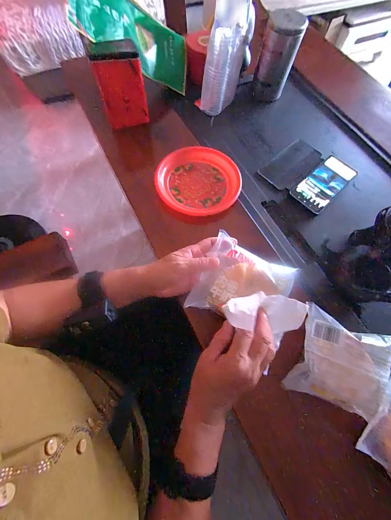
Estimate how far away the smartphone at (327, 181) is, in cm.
49.2
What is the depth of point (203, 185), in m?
0.445
